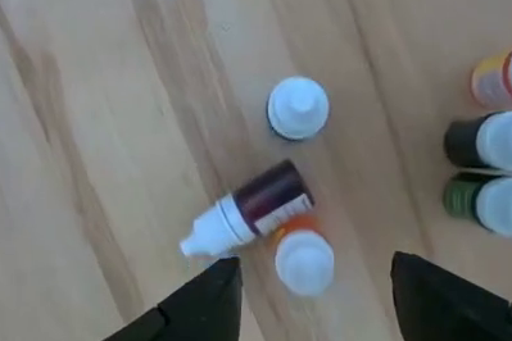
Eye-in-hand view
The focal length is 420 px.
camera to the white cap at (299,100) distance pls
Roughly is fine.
About 11cm

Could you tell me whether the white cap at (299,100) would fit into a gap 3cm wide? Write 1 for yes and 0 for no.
1

